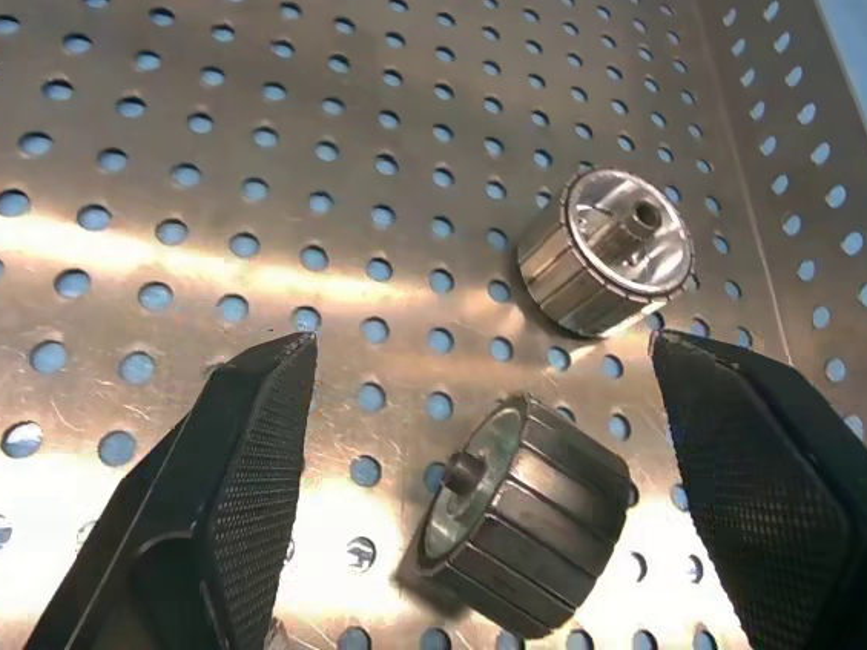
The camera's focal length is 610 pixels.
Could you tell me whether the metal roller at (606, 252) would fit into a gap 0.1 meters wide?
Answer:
yep
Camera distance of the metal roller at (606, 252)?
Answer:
approximately 0.157 meters
